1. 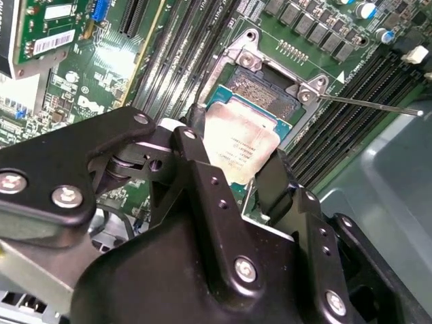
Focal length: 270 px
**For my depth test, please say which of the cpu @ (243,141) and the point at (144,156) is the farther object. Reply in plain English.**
The cpu @ (243,141) lies farther out.

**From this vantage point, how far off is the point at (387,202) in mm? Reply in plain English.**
Maybe 174 mm.

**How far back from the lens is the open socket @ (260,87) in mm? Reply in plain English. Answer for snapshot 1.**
I'd estimate 182 mm.

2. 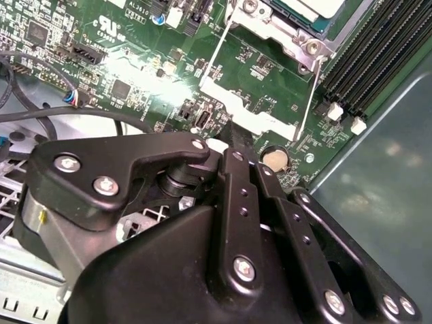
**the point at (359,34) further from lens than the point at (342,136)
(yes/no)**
no

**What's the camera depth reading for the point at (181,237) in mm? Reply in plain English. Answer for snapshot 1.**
It's roughly 72 mm from the lens.

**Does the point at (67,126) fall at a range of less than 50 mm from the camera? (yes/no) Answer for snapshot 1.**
no

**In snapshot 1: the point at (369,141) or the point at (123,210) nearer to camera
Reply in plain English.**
The closer one is the point at (369,141).

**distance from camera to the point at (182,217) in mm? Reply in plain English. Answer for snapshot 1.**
Looks like 79 mm.

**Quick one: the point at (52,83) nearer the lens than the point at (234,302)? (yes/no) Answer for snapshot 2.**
no

